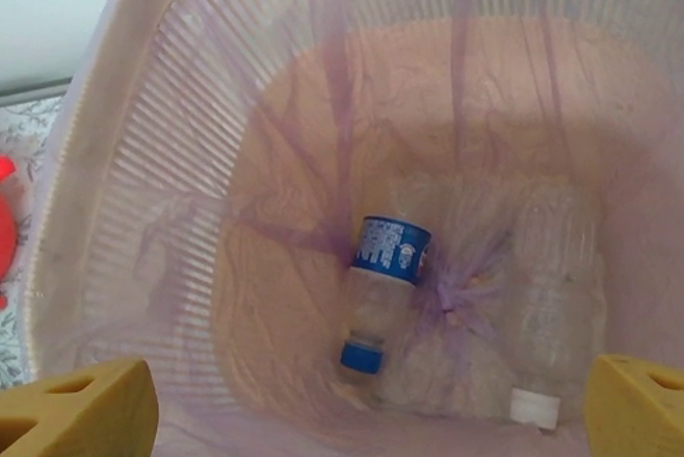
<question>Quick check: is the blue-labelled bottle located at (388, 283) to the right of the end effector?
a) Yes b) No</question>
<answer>a</answer>
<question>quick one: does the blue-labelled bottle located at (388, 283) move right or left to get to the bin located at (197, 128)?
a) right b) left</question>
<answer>b</answer>
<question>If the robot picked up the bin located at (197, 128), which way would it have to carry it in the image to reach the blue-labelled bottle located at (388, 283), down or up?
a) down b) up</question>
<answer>a</answer>
